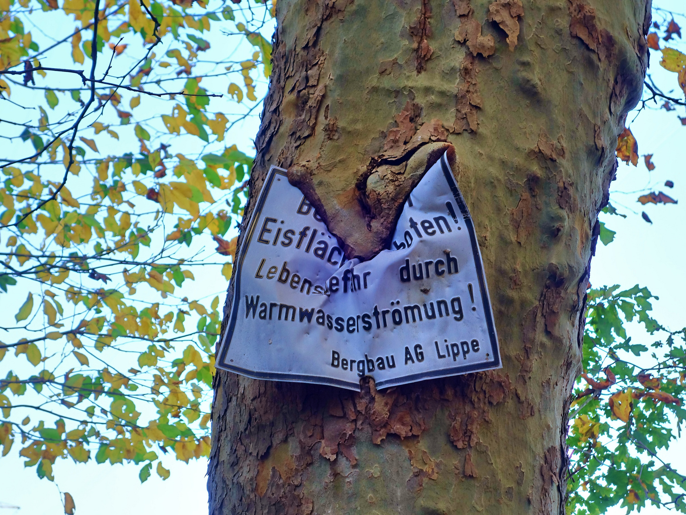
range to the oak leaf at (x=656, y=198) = 1.80m
